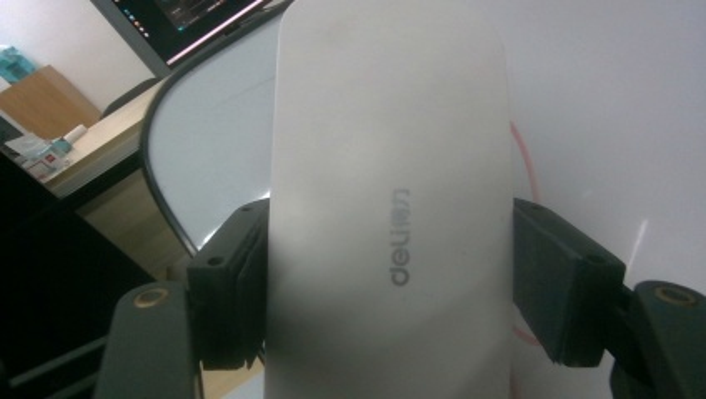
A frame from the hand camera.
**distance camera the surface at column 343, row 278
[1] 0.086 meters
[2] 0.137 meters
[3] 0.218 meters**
[1] 0.086 meters

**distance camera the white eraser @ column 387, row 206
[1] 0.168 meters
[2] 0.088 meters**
[2] 0.088 meters

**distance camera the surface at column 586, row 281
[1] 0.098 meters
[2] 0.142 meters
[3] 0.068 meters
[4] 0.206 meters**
[3] 0.068 meters

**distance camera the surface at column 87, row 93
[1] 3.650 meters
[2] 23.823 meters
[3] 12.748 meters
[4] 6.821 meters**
[1] 3.650 meters

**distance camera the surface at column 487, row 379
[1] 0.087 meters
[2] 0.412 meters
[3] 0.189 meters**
[1] 0.087 meters

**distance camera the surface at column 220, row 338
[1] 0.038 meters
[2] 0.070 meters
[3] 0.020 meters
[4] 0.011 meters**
[2] 0.070 meters

